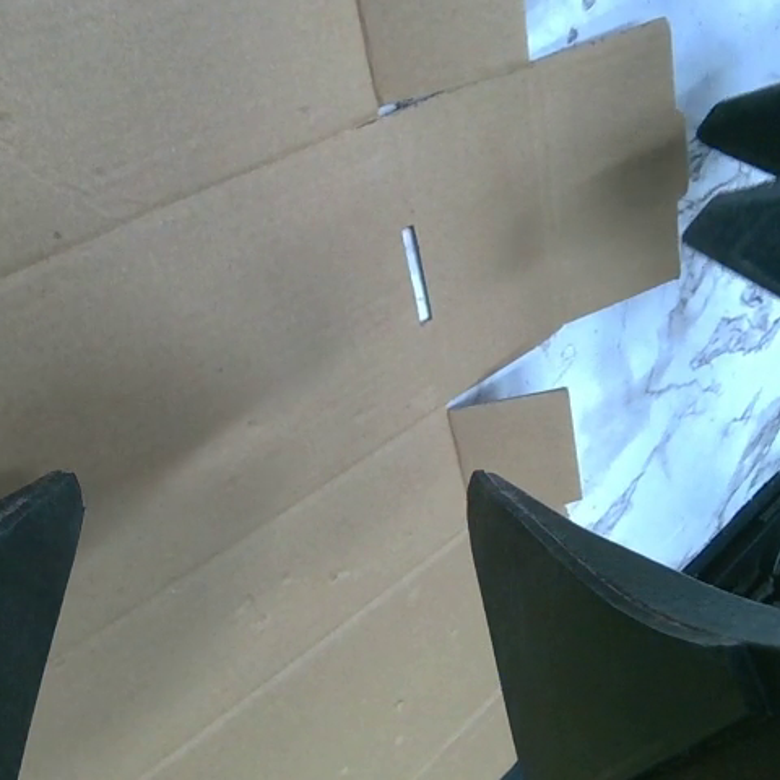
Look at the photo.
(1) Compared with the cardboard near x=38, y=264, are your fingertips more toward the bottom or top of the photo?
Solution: Bottom.
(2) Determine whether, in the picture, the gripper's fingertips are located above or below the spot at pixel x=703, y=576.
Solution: Above.
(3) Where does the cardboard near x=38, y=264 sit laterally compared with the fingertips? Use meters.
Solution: Left: 0.049 metres.
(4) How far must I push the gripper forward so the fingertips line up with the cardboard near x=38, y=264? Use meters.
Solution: 0.036 metres.
